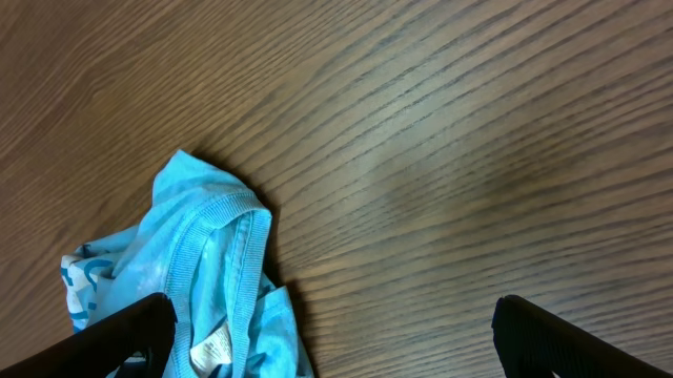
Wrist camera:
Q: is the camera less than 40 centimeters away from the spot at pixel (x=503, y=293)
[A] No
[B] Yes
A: [B] Yes
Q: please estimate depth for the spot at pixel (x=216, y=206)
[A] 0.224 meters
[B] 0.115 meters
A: [A] 0.224 meters
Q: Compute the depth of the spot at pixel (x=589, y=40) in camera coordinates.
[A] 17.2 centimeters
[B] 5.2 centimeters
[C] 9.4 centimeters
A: [A] 17.2 centimeters
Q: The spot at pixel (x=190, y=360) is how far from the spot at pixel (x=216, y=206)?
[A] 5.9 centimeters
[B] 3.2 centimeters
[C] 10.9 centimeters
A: [C] 10.9 centimeters
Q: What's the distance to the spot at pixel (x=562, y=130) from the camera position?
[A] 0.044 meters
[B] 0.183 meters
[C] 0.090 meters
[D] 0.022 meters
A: [B] 0.183 meters
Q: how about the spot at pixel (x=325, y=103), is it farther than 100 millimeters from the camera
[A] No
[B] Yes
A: [B] Yes
